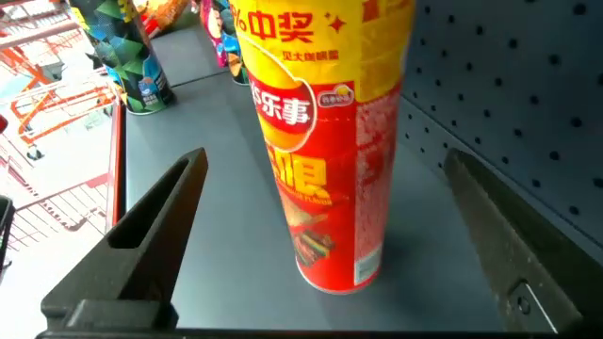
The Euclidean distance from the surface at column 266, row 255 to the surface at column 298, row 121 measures 16.2 centimetres.
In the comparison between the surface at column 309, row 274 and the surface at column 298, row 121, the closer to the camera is the surface at column 298, row 121.
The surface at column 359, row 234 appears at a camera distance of 17.4 centimetres.
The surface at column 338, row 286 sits 21.6 centimetres from the camera.
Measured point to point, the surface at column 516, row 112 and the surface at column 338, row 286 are 16.6 centimetres apart.
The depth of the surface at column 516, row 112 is 20.3 centimetres.
